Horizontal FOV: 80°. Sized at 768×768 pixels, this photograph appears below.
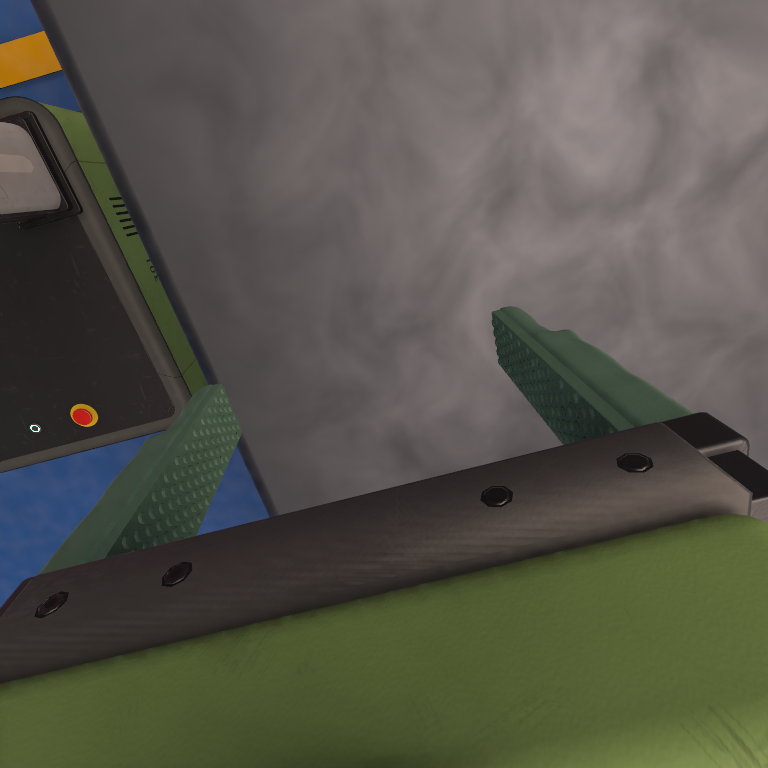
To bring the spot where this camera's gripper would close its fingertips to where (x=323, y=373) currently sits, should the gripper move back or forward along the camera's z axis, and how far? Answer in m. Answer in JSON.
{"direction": "forward", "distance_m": 0.085}

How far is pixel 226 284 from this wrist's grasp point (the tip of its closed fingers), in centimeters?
10.9

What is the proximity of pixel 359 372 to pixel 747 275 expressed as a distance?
23.1 cm

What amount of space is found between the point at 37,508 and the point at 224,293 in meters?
1.375

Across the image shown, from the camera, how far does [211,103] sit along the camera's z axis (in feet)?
0.693

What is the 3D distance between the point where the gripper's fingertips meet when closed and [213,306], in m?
0.113

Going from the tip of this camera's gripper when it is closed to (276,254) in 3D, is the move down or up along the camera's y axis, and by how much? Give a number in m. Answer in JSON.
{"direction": "up", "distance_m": 0.065}

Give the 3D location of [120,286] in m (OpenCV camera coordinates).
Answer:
(-0.439, -0.162, 0.755)

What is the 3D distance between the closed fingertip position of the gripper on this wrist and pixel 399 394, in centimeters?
9.6

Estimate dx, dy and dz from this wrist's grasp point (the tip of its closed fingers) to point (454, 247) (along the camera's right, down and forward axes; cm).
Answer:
(4.7, -7.0, 5.9)

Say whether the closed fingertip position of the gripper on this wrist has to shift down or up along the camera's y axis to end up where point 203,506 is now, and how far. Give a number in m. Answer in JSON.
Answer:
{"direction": "down", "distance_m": 0.043}

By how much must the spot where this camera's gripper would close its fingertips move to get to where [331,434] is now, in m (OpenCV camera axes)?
(-0.024, 0.036, 0.102)

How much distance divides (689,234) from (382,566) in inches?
10.82

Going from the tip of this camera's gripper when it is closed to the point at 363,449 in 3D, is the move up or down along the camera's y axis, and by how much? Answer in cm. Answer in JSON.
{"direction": "down", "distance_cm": 4.7}

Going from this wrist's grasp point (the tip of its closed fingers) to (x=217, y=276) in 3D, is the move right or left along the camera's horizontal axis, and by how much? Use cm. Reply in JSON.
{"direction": "left", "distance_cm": 8.0}

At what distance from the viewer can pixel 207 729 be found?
47 millimetres

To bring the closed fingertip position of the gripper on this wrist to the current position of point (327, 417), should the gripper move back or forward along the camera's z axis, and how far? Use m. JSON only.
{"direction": "forward", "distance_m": 0.097}

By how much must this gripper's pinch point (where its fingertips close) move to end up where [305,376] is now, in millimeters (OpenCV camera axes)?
(-38, 0, 85)

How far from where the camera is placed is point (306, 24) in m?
0.201

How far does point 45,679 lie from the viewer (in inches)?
2.28
